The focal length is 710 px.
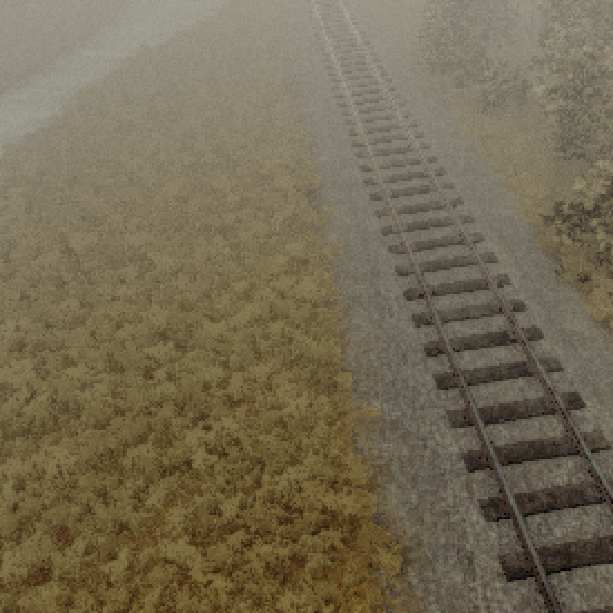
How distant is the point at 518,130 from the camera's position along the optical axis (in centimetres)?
2456

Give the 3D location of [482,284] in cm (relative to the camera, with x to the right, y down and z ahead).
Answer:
(413, -62, 1681)

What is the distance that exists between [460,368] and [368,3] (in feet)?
107

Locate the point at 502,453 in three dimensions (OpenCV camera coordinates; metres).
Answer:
(3.41, 2.43, 12.93)

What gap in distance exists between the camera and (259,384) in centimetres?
1579

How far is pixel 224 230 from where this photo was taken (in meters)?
21.7

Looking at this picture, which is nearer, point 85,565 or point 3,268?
point 85,565

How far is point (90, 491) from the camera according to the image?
555 inches

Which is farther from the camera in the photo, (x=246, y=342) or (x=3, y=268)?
(x=3, y=268)

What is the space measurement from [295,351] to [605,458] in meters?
6.76

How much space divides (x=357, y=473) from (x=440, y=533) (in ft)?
6.02

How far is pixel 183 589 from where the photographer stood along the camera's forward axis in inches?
473

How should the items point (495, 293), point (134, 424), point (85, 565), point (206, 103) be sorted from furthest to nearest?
point (206, 103), point (495, 293), point (134, 424), point (85, 565)

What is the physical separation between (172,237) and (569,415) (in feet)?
40.9

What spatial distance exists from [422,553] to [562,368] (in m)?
4.81

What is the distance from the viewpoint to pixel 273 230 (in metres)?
21.0

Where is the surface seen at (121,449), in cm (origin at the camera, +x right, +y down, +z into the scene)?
(-367, 270, 1484)

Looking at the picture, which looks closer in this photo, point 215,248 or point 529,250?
point 529,250

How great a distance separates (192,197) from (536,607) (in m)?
15.9

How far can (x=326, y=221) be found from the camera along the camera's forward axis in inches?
813

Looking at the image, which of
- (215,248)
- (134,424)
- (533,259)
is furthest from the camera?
(215,248)

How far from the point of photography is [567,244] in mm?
16506
